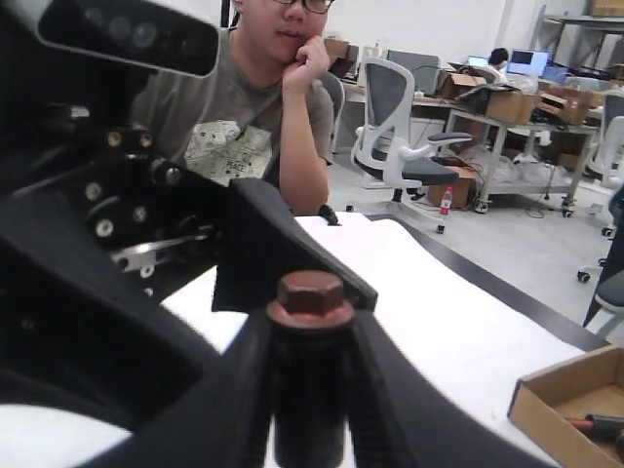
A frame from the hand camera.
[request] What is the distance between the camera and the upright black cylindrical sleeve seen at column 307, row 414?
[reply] Roughly 10.5 cm
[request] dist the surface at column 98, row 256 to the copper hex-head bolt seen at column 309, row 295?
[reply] Roughly 5.7 cm
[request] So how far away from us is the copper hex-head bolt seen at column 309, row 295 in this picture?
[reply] Roughly 10.5 cm
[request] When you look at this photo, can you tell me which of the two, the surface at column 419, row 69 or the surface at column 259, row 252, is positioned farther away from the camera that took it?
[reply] The surface at column 419, row 69
